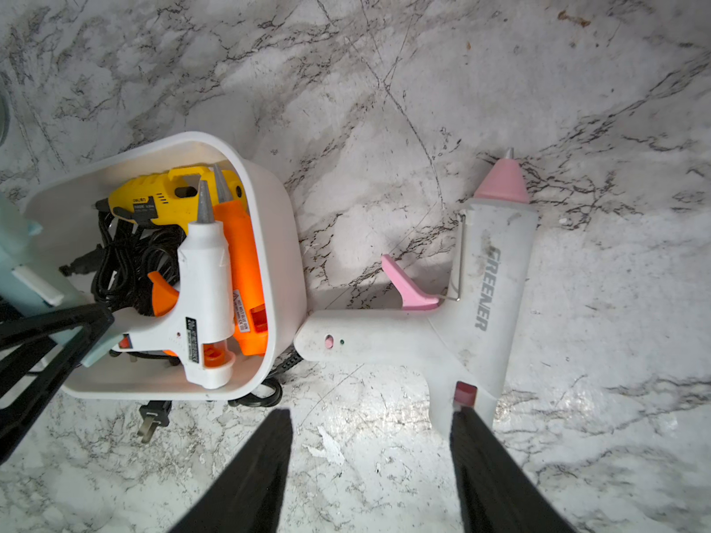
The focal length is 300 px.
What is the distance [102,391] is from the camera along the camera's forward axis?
0.805 ft

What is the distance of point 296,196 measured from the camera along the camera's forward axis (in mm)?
244

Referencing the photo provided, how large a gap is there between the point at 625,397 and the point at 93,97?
510 millimetres

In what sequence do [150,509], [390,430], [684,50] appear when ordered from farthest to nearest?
[150,509] > [390,430] > [684,50]

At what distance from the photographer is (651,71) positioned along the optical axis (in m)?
0.16

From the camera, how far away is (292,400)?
0.27m

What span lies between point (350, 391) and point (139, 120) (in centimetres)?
30.7

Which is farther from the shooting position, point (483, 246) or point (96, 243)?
point (96, 243)

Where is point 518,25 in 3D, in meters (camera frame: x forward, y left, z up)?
(0.177, -0.102, 0.140)

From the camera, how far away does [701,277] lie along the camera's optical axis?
0.519ft

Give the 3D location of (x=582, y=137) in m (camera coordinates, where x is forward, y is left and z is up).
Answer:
(0.171, -0.138, 0.073)

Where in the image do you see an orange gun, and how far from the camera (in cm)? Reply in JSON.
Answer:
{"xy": [241, 268], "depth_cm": 20.1}

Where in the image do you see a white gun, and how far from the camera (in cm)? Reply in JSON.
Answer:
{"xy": [204, 276], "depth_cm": 19.0}

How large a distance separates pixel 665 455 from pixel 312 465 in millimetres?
248

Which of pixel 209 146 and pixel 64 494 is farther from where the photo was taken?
pixel 64 494

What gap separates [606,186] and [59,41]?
51.5 cm

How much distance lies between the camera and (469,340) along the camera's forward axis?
0.17 m

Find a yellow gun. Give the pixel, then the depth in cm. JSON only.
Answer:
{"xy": [154, 198], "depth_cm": 23.2}

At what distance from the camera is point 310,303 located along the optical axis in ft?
0.82

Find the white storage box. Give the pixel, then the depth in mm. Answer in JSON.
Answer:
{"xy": [283, 258], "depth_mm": 205}

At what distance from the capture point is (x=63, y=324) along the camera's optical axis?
18.9cm
